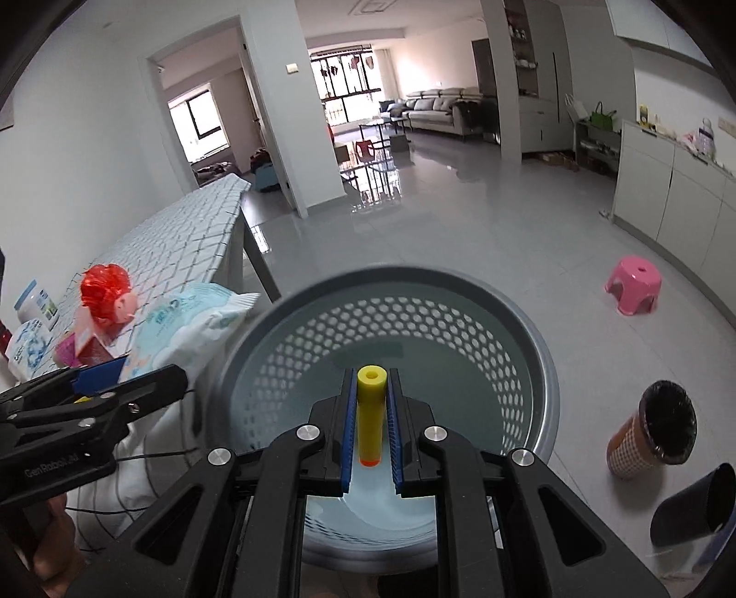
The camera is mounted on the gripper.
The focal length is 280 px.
The spot at pixel (575, 358) has a depth from the camera of 0.89 metres.
The spot at pixel (440, 454) appears at a camera distance of 0.07 metres.
The distance between the lens and the spot at pixel (461, 138) is 3.75 metres.
The picture puts the spot at pixel (515, 165) at a depth of 2.52 metres.
